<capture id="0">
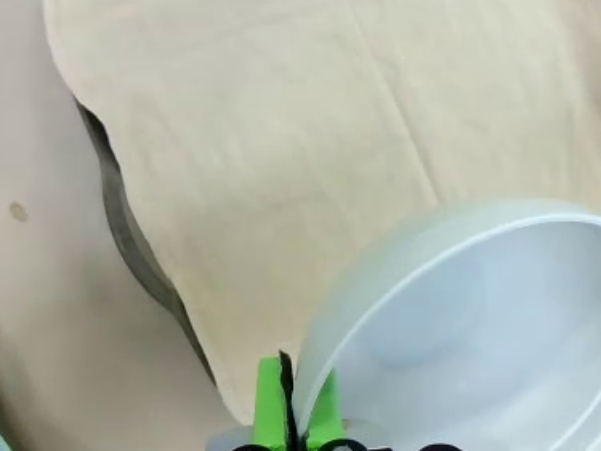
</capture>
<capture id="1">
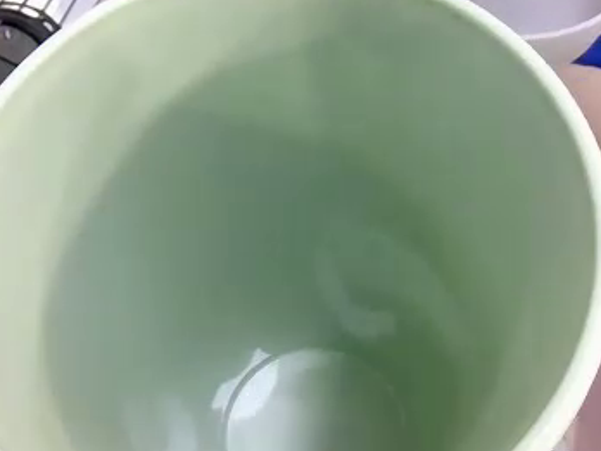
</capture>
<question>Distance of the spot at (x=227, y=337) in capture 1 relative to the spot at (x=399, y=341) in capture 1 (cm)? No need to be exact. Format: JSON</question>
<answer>{"answer_cm": 5}</answer>
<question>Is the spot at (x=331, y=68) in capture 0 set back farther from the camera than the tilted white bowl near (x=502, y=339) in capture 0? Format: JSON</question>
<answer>{"answer": true}</answer>
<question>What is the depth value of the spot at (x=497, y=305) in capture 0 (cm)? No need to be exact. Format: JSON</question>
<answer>{"answer_cm": 16}</answer>
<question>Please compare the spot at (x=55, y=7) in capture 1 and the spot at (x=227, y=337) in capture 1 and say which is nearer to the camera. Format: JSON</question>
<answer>{"answer": "spot at (x=227, y=337) in capture 1"}</answer>
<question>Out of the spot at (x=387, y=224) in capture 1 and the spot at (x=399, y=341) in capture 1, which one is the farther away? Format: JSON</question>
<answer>{"answer": "spot at (x=399, y=341) in capture 1"}</answer>
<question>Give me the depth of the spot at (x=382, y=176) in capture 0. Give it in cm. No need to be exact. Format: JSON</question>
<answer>{"answer_cm": 42}</answer>
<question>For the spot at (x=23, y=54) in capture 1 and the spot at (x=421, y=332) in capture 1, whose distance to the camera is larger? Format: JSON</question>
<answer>{"answer": "spot at (x=23, y=54) in capture 1"}</answer>
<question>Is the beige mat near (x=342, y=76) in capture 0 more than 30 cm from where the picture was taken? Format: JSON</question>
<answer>{"answer": true}</answer>
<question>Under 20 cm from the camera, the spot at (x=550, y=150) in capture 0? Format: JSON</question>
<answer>{"answer": false}</answer>
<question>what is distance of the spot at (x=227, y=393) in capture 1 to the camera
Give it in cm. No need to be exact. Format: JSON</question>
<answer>{"answer_cm": 18}</answer>
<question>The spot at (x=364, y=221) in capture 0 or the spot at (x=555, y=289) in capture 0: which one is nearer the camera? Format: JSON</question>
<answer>{"answer": "spot at (x=555, y=289) in capture 0"}</answer>
